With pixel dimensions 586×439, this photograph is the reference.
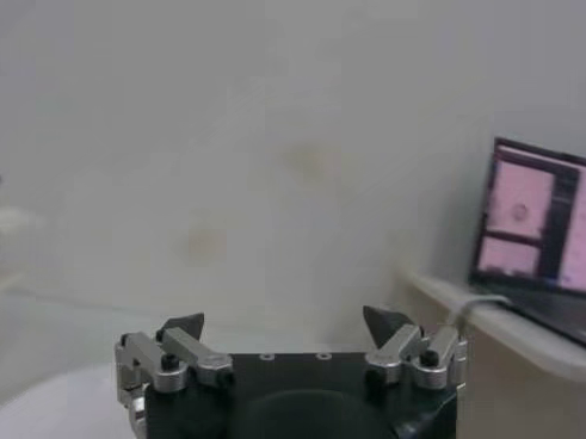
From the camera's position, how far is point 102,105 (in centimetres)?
63.3

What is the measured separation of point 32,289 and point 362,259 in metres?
0.581

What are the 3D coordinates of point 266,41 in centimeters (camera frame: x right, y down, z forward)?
(-4.5, -29.8, 65.9)

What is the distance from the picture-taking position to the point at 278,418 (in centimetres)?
12.5

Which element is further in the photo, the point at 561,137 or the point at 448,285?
the point at 561,137

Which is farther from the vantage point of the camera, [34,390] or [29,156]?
[29,156]

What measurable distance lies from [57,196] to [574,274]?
90.9cm

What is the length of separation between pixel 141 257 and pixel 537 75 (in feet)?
2.622

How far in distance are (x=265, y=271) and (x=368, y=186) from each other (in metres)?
0.241

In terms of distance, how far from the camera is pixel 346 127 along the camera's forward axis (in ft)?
2.309

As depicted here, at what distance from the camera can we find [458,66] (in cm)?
73.2

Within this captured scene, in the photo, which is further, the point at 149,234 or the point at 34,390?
the point at 149,234

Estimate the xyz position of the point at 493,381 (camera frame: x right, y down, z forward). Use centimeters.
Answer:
(38.8, 31.4, 77.8)

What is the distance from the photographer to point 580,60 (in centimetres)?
78.0

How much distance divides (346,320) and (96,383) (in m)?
0.463

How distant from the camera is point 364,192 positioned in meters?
0.726

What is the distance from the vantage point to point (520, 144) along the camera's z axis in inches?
27.38

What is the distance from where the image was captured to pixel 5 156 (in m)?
0.622

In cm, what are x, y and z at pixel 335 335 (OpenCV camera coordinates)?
(8.0, 22.1, 75.0)

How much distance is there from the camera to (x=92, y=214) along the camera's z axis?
2.097 feet

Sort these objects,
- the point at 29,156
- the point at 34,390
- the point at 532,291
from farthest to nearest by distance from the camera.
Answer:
the point at 532,291, the point at 29,156, the point at 34,390

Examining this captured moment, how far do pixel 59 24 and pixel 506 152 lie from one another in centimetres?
77.1

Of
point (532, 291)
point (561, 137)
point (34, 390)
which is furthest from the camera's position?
point (561, 137)
